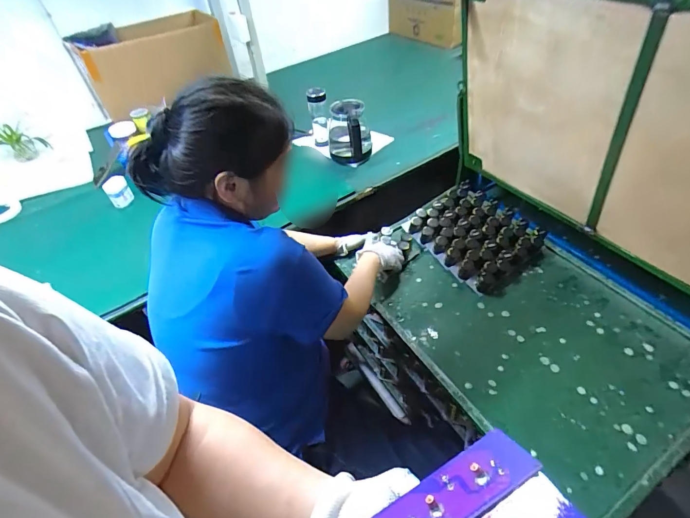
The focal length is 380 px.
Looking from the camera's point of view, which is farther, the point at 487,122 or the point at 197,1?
the point at 197,1

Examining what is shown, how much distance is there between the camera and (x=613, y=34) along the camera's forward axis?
0.71 m

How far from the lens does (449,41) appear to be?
2.18m

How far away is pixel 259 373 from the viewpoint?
771mm

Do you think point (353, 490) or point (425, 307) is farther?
point (425, 307)

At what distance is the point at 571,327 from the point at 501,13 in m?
0.75

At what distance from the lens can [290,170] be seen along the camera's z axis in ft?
3.69

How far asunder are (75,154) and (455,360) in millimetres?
1702

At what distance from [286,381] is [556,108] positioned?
87.7cm

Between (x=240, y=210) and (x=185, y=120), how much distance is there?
0.15 meters

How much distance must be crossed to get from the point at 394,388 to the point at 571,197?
75.8 centimetres

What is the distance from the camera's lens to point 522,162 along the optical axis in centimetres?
107.3

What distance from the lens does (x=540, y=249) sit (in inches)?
42.46

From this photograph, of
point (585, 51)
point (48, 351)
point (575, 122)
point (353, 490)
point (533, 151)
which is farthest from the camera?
point (533, 151)

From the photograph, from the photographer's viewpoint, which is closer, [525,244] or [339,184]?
[525,244]

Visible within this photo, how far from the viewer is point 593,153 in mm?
930

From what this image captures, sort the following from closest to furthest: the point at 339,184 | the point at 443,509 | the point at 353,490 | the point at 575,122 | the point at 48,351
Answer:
1. the point at 48,351
2. the point at 443,509
3. the point at 353,490
4. the point at 575,122
5. the point at 339,184

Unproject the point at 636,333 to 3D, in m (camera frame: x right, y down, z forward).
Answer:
(0.686, 0.174, 0.892)

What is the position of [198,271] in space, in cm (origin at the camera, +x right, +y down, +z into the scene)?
(-24.2, 2.1, 62.9)

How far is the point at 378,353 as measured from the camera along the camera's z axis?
1.13 m

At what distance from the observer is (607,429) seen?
75.6 centimetres

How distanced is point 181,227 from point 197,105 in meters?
0.21

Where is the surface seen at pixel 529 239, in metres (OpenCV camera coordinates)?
(0.520, -0.056, 1.070)
